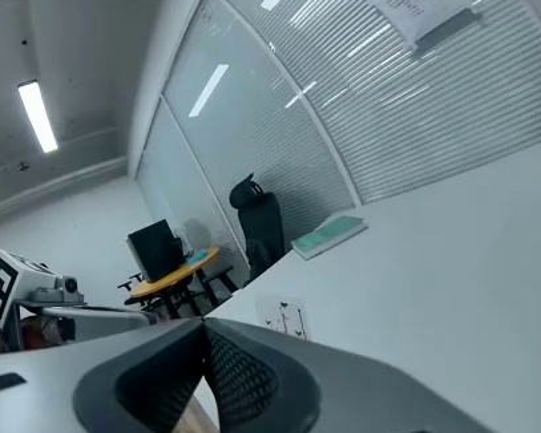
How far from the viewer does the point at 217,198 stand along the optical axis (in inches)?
72.77

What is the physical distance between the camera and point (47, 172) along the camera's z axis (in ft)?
6.898

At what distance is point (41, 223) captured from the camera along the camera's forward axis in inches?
81.91

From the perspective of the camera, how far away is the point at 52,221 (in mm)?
2229

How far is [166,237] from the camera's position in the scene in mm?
1707

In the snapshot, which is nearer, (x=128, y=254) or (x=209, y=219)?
(x=209, y=219)

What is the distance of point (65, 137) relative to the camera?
2239mm

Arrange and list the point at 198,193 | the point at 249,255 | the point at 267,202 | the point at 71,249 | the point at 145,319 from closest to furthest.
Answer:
the point at 145,319 → the point at 267,202 → the point at 249,255 → the point at 198,193 → the point at 71,249

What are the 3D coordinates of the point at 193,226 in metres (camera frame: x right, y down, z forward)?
(-0.959, 0.125, 2.393)

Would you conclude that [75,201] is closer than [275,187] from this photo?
No

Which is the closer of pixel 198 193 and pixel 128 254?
pixel 198 193

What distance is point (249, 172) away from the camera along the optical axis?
146.7cm

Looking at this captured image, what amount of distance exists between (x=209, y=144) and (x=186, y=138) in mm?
362

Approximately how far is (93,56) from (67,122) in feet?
4.465

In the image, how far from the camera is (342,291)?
444 millimetres

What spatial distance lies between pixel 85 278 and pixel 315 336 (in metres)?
3.995

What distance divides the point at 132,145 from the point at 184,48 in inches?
81.28

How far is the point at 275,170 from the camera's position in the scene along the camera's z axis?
1316 millimetres

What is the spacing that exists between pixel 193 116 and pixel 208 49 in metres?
0.584

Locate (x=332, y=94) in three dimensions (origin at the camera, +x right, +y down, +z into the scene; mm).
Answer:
(321, -569, 908)

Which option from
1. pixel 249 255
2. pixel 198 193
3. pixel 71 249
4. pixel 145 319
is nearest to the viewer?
pixel 145 319

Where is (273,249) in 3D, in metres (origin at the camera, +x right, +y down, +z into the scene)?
(0.018, 0.181, 1.137)

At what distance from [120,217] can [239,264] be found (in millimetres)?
2770
